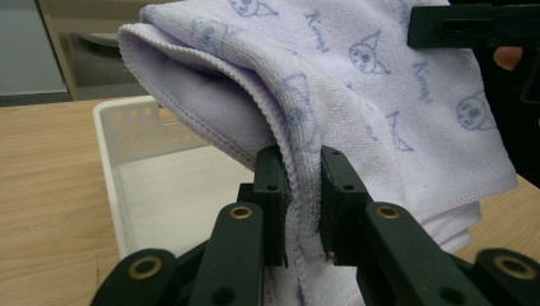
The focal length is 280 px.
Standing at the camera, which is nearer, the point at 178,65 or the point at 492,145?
the point at 178,65

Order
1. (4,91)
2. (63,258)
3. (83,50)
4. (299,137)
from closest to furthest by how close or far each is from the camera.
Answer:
(299,137) → (63,258) → (4,91) → (83,50)

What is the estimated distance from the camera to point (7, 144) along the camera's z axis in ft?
1.064

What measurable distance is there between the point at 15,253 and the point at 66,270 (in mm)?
49

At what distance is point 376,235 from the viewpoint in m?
0.065

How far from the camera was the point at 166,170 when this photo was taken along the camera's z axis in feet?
1.118

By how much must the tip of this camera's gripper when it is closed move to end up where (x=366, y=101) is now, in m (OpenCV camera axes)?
(0.043, -0.036, 0.038)

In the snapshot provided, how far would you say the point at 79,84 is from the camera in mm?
1365

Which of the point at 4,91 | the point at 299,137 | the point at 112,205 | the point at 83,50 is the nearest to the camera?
the point at 299,137

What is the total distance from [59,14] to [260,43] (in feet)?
4.370

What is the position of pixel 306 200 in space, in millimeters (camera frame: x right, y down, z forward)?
(12, 16, 94)

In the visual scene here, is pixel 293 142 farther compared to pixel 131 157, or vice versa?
pixel 131 157

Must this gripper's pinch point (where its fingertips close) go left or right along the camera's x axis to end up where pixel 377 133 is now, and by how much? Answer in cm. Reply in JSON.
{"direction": "right", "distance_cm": 4.4}

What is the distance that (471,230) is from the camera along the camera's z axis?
13.06 inches

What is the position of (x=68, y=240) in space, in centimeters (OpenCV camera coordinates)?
(-19.1, 8.2, 25.8)

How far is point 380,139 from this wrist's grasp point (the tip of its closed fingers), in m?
0.053

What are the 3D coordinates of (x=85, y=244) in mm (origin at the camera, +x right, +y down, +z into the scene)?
(-174, 86, 259)

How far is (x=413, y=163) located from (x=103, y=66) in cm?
175.3

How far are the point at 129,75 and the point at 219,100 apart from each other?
5.396ft

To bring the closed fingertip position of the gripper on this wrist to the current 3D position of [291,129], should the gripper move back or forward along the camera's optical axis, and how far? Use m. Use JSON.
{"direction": "back", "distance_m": 0.018}

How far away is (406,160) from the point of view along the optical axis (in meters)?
0.166

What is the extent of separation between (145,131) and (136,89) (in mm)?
1268

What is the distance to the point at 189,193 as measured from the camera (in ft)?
1.061

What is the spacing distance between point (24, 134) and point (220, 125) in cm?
37.2

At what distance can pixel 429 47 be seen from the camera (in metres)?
0.168

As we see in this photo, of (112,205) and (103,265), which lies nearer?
(112,205)

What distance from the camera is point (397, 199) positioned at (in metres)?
0.143
